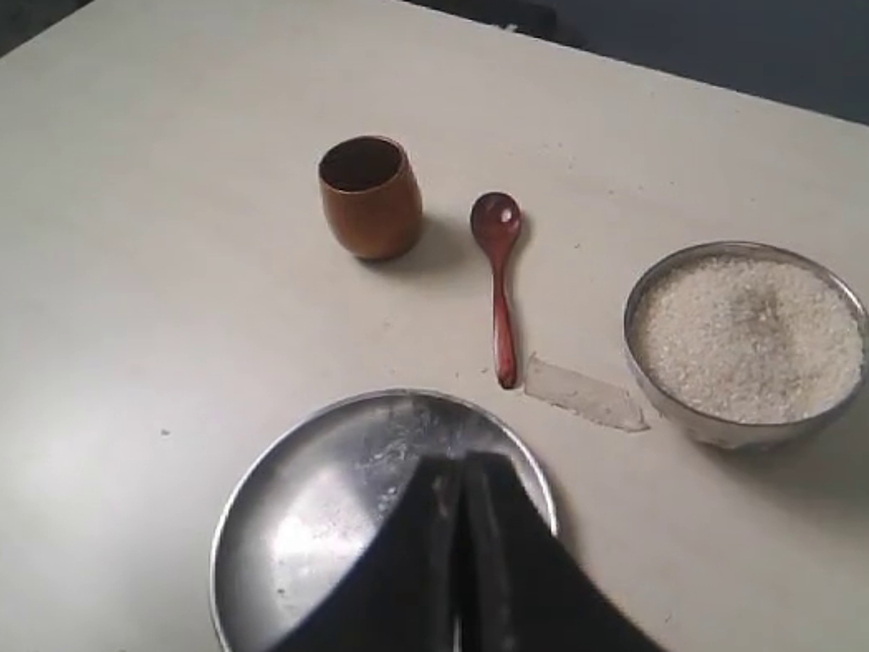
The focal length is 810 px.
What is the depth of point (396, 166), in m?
0.615
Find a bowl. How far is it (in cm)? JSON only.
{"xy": [705, 427], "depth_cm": 45.1}
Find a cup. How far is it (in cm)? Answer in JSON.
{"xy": [369, 194], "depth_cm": 57.6}
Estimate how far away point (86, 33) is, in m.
0.937
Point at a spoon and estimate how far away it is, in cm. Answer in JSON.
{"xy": [495, 212], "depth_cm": 64.5}
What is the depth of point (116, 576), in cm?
49.6
